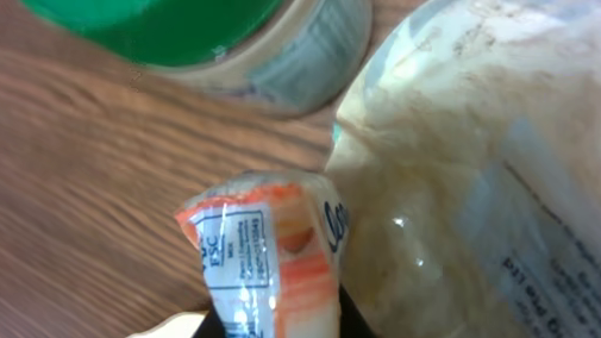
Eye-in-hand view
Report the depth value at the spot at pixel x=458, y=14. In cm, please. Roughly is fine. 12 cm
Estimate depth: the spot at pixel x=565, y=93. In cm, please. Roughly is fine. 11 cm
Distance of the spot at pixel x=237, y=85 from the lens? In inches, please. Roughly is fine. 4 in
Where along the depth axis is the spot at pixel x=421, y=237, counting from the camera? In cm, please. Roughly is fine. 12 cm
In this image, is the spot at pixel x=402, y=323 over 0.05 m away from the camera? Yes
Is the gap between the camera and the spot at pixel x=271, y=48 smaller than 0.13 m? Yes
